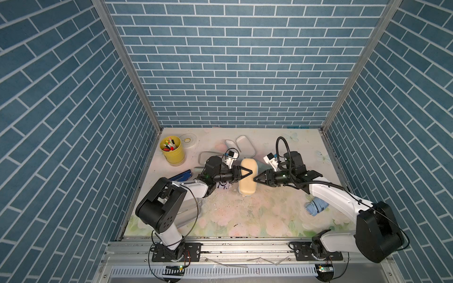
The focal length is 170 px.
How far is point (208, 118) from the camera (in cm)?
120.6
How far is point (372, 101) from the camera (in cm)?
84.8
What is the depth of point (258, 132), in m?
1.23
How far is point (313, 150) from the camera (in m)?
1.13
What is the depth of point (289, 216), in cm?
85.9
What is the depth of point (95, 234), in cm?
69.5
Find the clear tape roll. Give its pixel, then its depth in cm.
(188, 140), 116.5 cm
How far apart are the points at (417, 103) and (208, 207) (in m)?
0.96
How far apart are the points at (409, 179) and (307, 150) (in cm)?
52.2
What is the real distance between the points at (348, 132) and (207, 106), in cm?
87.0
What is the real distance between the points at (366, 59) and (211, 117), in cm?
92.1
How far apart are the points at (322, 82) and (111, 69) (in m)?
1.09
